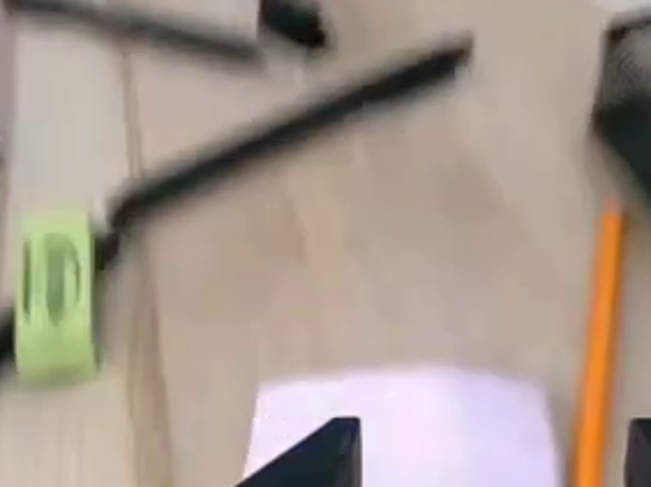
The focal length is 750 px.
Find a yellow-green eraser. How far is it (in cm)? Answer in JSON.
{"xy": [56, 278], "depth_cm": 21.1}
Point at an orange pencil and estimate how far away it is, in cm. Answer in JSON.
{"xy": [589, 462], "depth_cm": 17.9}
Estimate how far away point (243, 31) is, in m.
0.305
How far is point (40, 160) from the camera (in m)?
0.265
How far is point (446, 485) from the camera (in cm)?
17.9
